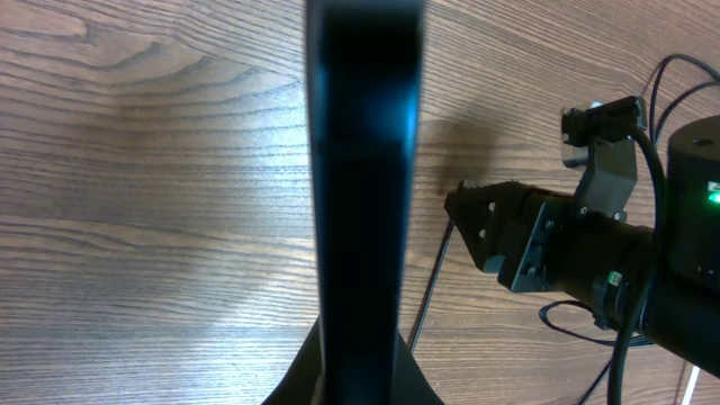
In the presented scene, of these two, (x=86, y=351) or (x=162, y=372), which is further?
(x=162, y=372)

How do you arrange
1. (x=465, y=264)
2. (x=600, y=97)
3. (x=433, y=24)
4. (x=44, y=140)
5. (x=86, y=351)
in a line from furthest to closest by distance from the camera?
(x=600, y=97) > (x=465, y=264) > (x=433, y=24) > (x=86, y=351) > (x=44, y=140)

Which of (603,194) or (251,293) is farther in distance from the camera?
(251,293)

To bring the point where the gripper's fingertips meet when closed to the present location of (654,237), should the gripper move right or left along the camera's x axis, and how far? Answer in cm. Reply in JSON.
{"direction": "right", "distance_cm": 14.5}

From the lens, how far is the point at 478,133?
0.34m

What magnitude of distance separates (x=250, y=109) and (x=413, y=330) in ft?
0.79

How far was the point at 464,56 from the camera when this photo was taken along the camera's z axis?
321 mm

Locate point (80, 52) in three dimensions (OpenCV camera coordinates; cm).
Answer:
(-17.0, -9.2, 21.9)

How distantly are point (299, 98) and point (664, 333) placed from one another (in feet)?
0.85

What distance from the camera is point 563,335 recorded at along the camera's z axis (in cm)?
42.4

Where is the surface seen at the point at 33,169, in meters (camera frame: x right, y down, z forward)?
(-0.198, -0.021, 0.219)

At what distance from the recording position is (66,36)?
21.6 cm

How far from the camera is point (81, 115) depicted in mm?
224

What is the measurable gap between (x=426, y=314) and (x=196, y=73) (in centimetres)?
27.8

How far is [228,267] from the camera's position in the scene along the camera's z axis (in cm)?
27.1

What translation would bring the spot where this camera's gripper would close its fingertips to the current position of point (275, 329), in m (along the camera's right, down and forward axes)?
(-0.068, 0.067, 0.195)

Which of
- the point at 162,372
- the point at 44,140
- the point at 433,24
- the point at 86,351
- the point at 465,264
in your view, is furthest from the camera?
the point at 465,264

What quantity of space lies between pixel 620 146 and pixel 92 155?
33.9 centimetres

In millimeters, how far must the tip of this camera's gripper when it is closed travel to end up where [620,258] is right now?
179

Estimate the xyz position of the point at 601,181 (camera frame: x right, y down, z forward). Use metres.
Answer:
(0.152, -0.014, 0.229)

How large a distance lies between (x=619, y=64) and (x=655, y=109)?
8.5cm

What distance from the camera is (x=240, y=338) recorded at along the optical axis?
0.922ft

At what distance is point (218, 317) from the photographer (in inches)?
10.75

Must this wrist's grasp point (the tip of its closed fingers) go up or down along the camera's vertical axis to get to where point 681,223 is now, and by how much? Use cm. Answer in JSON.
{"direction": "up", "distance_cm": 2.5}

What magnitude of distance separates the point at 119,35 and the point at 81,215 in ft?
0.38

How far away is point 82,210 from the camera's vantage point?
0.23 meters

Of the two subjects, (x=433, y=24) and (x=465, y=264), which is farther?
(x=465, y=264)
